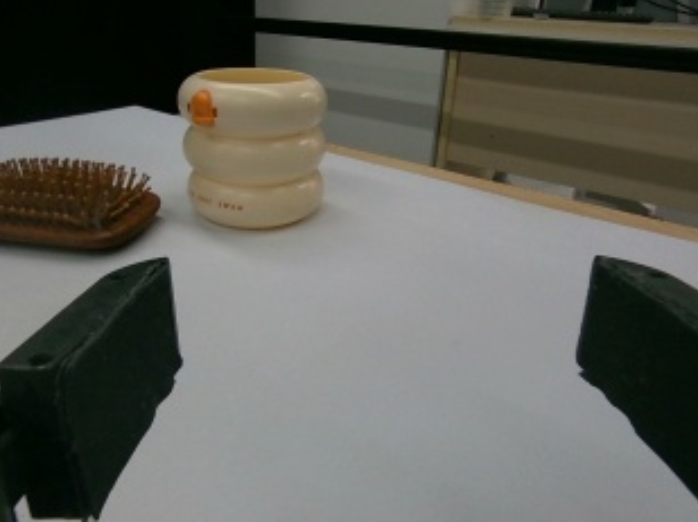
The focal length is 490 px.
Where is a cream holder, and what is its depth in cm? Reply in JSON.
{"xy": [251, 109], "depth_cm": 31.0}
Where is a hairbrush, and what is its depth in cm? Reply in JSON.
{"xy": [77, 204], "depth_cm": 31.5}
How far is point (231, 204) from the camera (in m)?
0.340
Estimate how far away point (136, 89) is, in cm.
153.7
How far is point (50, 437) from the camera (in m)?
0.064
